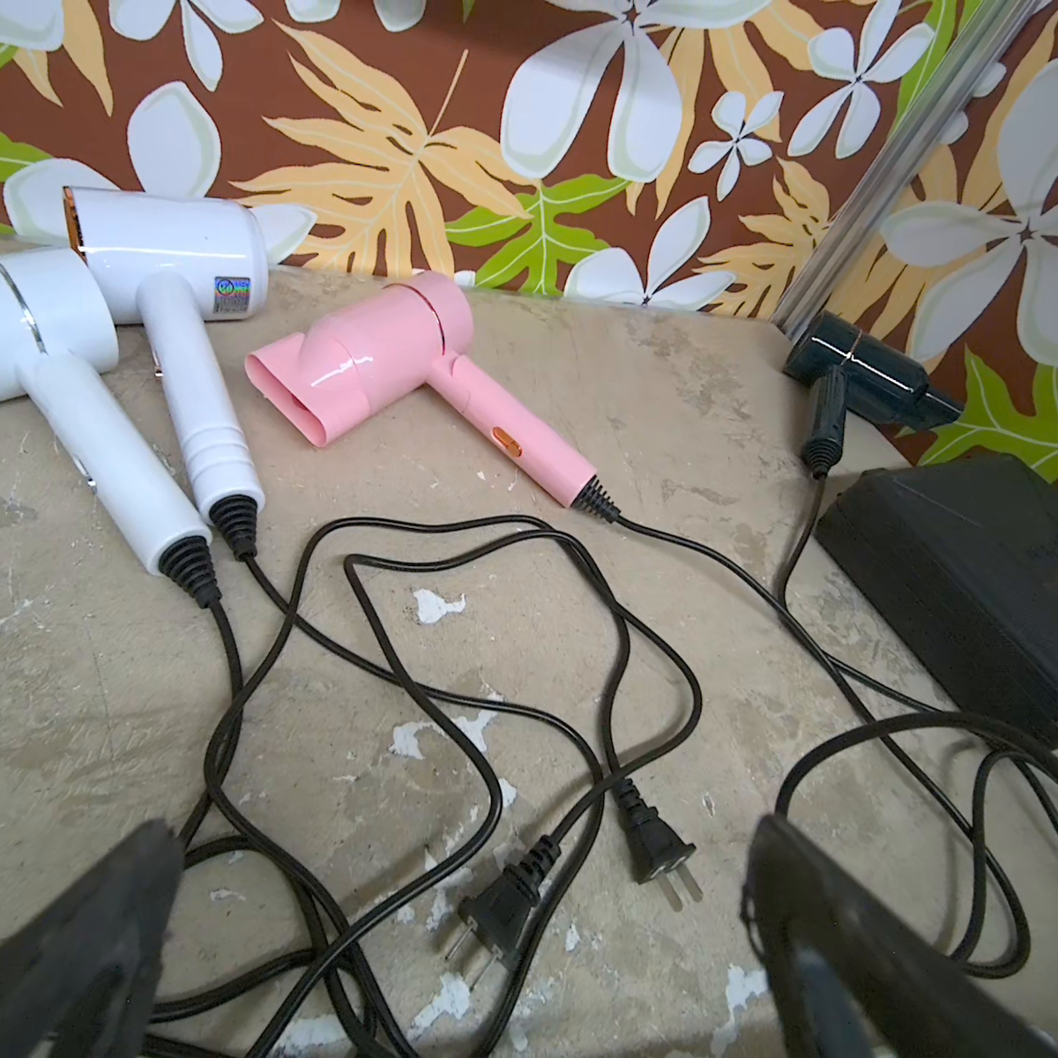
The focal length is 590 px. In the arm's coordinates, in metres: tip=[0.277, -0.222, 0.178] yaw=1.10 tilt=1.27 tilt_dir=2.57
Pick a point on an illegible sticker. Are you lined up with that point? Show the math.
Illegible sticker: at (230, 297)
Spot straight below the gripper: (339, 1007)
Gap right in the picture ≈ -0.129 m
Gap up in the picture ≈ 0.353 m
Picture right, in the arm's axes = (cos(yaw), sin(yaw)) = (cos(1.10), sin(1.10)) = (0.454, 0.891)
Picture up, in the arm's axes = (-sin(yaw), cos(yaw)) = (-0.891, 0.454)
Move = gap right × picture right + gap up × picture up = -0.129 × (0.454, 0.891) + 0.353 × (-0.891, 0.454) = (-0.373, 0.045) m
Goal = tip + move = (0.277, -0.222) + (-0.373, 0.045) = (-0.096, -0.177) m
Length of the move = √((-0.373)² + 0.045²) = 0.376 m
Lined up (within 0.02 m)? 0.376 ≥ 0.02, so no
